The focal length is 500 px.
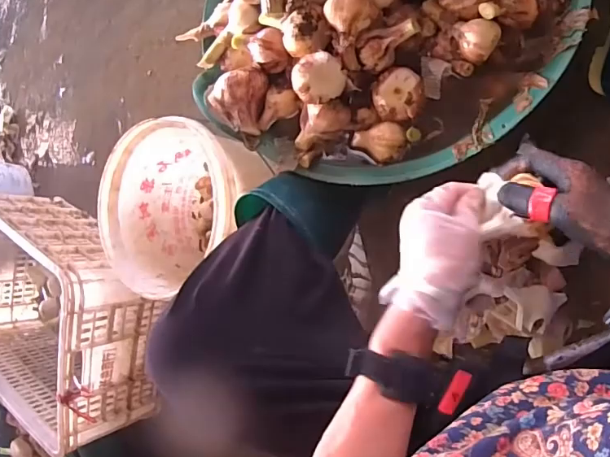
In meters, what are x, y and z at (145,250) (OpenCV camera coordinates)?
(-0.261, 0.034, 0.786)

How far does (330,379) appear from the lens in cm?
43.3

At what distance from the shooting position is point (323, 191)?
25.25 inches

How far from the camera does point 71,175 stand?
3.815ft

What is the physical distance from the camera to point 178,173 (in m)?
0.850

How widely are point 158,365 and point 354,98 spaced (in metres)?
0.383

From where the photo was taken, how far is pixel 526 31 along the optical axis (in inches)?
20.42

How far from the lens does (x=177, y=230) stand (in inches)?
34.22

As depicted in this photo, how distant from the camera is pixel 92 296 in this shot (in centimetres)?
76.8

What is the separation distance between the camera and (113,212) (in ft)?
2.482

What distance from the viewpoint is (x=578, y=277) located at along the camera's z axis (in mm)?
614

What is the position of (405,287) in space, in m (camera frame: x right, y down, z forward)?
(0.076, 0.045, 0.375)

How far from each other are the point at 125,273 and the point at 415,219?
0.486 m

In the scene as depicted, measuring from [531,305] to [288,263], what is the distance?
0.341m

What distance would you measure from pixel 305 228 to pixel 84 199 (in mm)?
810

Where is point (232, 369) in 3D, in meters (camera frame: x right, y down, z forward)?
(-0.071, 0.125, 0.445)
